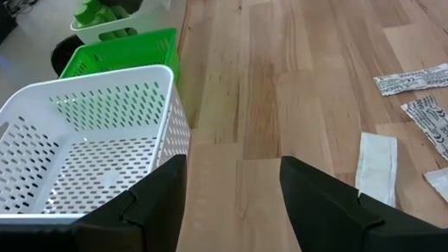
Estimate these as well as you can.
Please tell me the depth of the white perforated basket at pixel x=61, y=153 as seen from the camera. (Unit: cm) 33.3 centimetres
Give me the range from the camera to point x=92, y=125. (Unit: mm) 330 millimetres
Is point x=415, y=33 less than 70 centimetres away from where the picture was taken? Yes
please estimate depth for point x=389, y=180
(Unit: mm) 232 millimetres
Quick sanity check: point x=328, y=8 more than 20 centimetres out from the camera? Yes
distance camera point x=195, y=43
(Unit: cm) 42.3 centimetres
